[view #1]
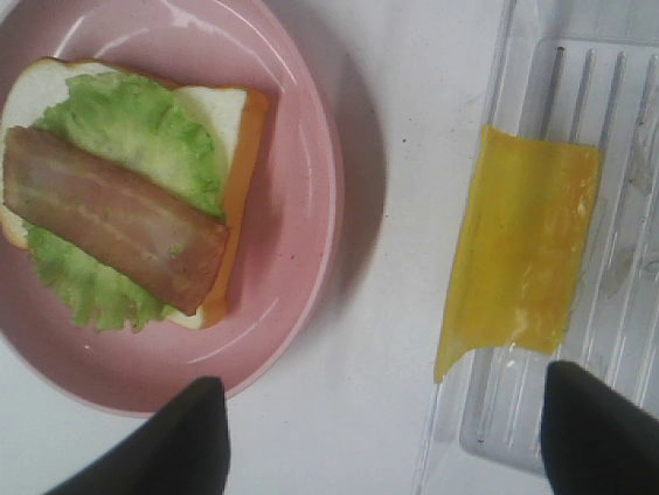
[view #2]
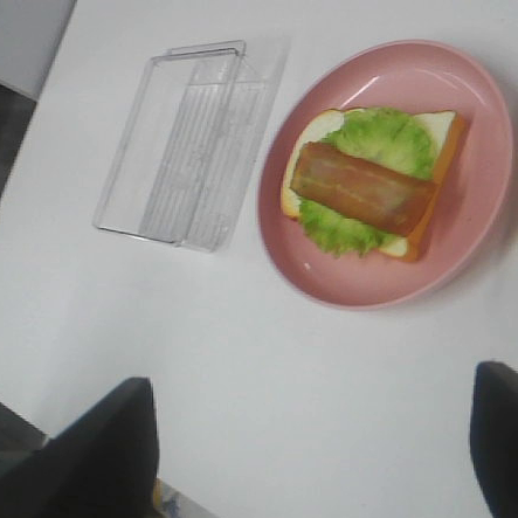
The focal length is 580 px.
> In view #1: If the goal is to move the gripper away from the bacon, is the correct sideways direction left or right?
right
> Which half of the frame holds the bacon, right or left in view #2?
right
